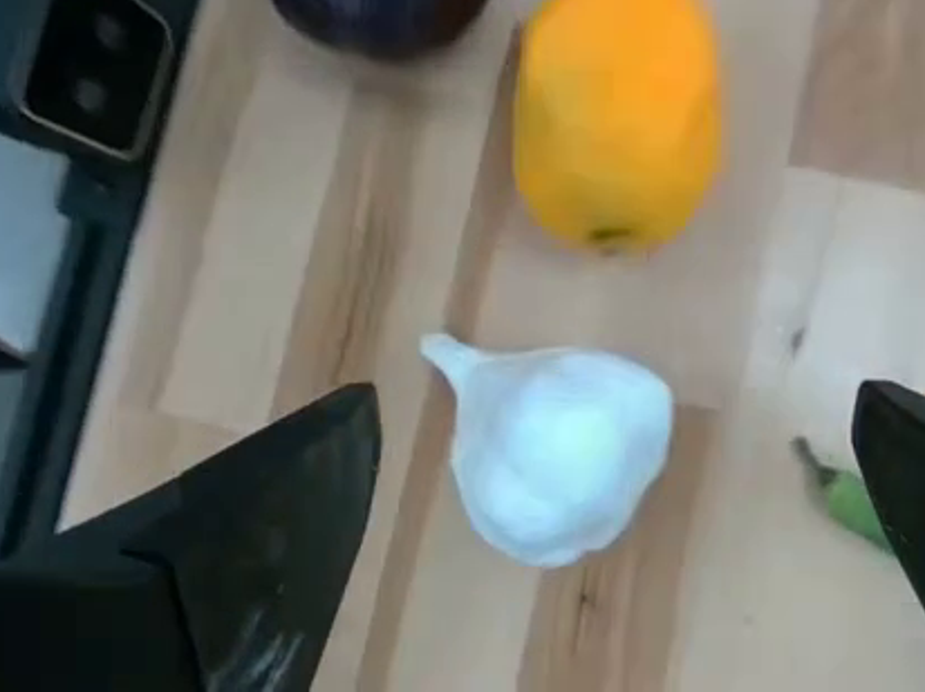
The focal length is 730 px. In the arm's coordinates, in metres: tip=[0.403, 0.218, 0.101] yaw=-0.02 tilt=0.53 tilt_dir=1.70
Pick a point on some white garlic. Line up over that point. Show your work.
White garlic: at (565, 408)
Where the gripper would land: (623, 414)
Offset right in the picture ≈ -0.012 m
Offset up in the picture ≈ 0.001 m
Picture right, in the arm's axes = (cos(yaw), sin(yaw)) = (cos(-0.02), sin(-0.02)) = (1.000, -0.020)
Picture up, in the arm's axes = (-sin(yaw), cos(yaw)) = (0.020, 1.000)
Move = offset right × picture right + offset up × picture up = -0.012 × (1.000, -0.020) + 0.001 × (0.020, 1.000) = (-0.012, 0.001) m
New position = tip + move = (0.403, 0.218) + (-0.012, 0.001) = (0.391, 0.219) m
Distance to move = √((-0.012)² + 0.001²) = 0.012 m
Lined up to begin with (within 0.02 m)? 0.012 < 0.02, so yes
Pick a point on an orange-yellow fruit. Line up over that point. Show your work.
Orange-yellow fruit: at (619, 83)
Where the gripper would land: (623, 414)
Offset right in the picture ≈ 0.001 m
Offset up in the picture ≈ 0.073 m
Picture right, in the arm's axes = (cos(yaw), sin(yaw)) = (cos(-0.02), sin(-0.02)) = (1.000, -0.020)
Picture up, in the arm's axes = (-sin(yaw), cos(yaw)) = (0.020, 1.000)
Move = offset right × picture right + offset up × picture up = 0.001 × (1.000, -0.020) + 0.073 × (0.020, 1.000) = (0.002, 0.073) m
New position = tip + move = (0.403, 0.218) + (0.002, 0.073) = (0.405, 0.291) m
Distance to move = √(0.002² + 0.073²) = 0.073 m
Lined up to begin with (within 0.02 m)? 0.073 ≥ 0.02, so no
